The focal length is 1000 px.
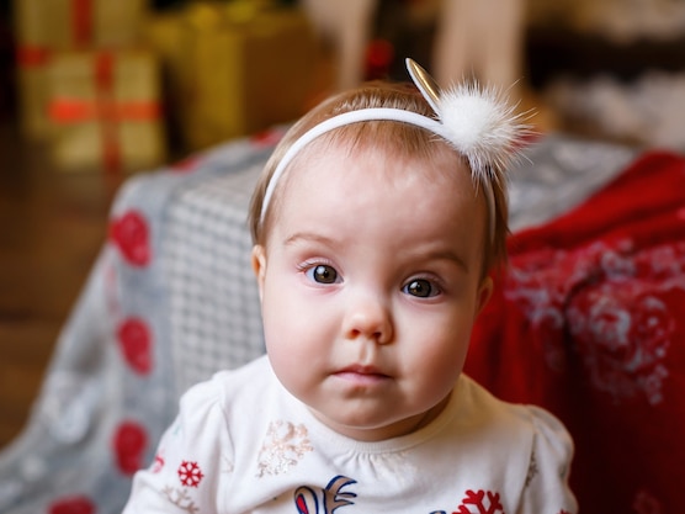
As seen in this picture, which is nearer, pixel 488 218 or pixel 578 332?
pixel 488 218

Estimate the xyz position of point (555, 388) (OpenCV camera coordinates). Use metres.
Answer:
(0.23, 0.14, 1.09)

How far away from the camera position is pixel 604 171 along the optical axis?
1.49 m

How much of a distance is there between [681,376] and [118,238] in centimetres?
82

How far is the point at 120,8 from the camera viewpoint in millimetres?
2869

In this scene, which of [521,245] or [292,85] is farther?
[292,85]

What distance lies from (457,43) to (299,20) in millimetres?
560

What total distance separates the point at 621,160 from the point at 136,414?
0.83m

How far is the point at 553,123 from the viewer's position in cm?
273

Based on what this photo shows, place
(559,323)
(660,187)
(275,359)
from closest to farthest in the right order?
(275,359) < (559,323) < (660,187)

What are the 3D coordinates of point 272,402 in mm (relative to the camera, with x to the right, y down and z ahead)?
(-59, 124, 847)

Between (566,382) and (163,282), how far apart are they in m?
0.62

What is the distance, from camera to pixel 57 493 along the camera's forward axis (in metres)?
1.51

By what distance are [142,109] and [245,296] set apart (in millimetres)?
1562

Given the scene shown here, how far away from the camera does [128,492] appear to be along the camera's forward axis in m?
1.52

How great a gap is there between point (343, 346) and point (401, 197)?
0.12 metres

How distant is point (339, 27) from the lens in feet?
9.51

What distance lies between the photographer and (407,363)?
28.7 inches

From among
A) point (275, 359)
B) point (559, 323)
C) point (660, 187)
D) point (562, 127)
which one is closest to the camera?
point (275, 359)

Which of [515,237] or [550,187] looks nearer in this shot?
[515,237]

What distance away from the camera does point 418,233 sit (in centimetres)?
73

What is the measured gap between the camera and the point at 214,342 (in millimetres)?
1399

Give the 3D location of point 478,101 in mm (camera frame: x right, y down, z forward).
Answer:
(103, -117, 754)
